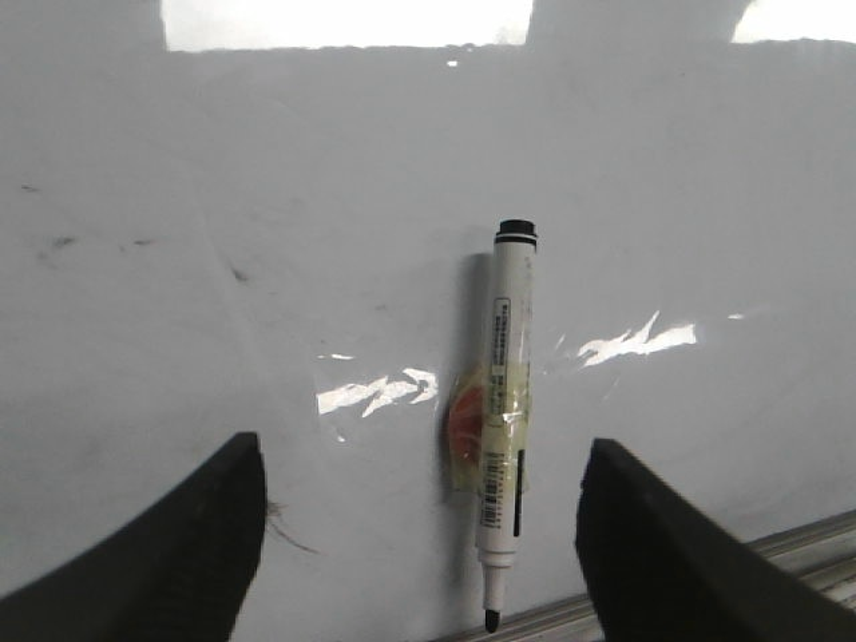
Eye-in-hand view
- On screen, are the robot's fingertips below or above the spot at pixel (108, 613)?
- above
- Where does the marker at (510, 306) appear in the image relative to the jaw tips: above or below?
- above
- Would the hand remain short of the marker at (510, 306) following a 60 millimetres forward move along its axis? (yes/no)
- yes
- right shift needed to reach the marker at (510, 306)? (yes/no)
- yes
